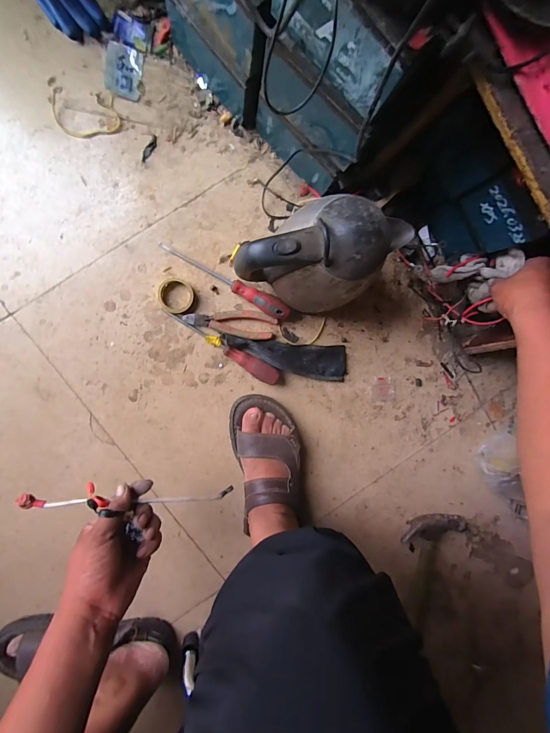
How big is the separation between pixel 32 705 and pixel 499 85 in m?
0.691

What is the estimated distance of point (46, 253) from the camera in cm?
54.1

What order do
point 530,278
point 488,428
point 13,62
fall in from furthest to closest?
point 488,428 → point 13,62 → point 530,278

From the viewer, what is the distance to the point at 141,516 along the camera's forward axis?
0.415m

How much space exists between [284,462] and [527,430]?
34.0cm

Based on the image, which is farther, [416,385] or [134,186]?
[416,385]

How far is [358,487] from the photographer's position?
25.89 inches

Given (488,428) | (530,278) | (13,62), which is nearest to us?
(530,278)

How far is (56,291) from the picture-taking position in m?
0.549

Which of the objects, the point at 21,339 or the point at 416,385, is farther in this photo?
the point at 416,385

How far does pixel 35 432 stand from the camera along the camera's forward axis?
1.848 feet

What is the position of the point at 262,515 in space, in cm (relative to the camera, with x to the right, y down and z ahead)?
(-1.8, 21.9, 49.9)

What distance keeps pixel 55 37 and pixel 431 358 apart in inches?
31.40

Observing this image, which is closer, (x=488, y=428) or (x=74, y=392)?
(x=74, y=392)

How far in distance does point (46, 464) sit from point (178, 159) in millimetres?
550

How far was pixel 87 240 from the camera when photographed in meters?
0.547

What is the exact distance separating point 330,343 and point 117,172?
44.4cm

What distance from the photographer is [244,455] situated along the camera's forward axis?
1.833 feet

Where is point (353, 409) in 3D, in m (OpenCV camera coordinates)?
(0.146, 0.081, 0.632)

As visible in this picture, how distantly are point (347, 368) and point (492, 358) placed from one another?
292 mm

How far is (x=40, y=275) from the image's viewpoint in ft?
1.785

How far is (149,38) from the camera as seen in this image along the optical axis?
1.745 feet

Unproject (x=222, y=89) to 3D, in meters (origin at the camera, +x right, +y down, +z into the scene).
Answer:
(-0.083, -0.439, 0.548)
